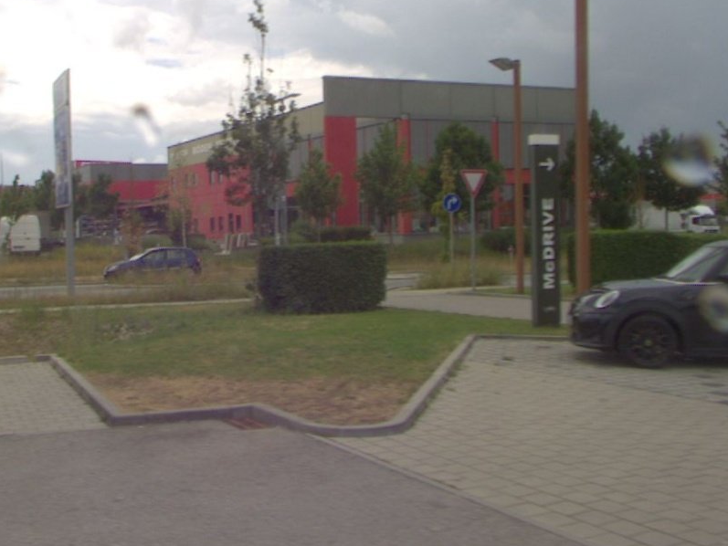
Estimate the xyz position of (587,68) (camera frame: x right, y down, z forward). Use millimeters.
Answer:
(3166, -2874, 13814)

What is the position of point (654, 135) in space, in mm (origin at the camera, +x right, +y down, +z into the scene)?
(20923, -9761, 71091)

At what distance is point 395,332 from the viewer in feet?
47.3

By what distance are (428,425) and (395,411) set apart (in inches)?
18.8

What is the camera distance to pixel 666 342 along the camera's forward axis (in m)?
11.3

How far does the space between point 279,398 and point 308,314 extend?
32.5 ft

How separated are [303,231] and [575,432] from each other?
164 ft

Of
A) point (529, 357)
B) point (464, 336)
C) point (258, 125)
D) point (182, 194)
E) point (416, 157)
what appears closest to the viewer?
point (529, 357)

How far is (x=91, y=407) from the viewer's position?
8.49 m

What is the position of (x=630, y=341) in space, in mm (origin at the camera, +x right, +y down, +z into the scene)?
(2992, 748, 11043)

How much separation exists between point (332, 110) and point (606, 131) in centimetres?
1940

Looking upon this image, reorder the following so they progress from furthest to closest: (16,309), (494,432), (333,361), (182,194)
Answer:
1. (182,194)
2. (16,309)
3. (333,361)
4. (494,432)

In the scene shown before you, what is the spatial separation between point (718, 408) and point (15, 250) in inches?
1856

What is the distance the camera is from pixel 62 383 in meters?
9.99

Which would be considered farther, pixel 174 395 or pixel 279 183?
pixel 279 183

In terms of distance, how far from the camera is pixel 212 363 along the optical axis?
1100 centimetres

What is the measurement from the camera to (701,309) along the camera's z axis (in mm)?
10954

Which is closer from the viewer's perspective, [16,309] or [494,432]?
[494,432]

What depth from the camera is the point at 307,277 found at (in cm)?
1849

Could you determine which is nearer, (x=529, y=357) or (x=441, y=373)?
(x=441, y=373)

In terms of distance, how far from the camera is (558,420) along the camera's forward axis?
8.01 m

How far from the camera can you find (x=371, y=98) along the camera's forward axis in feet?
210

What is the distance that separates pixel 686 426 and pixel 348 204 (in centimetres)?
5554
